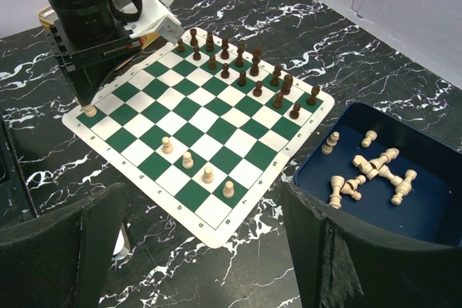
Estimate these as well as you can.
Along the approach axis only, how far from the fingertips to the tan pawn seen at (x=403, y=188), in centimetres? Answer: ~12.2 cm.
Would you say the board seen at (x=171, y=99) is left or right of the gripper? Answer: Left.
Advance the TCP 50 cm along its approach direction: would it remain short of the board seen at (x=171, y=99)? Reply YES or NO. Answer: NO.
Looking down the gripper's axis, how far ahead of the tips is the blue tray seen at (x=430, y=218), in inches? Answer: ~3.4 in.
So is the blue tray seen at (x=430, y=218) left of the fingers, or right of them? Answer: Right.
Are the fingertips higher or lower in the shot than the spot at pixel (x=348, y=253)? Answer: Higher.
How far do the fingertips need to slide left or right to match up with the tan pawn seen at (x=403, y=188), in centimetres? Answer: 26.4 cm to the right.
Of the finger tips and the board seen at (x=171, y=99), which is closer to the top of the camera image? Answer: The board seen at (x=171, y=99).
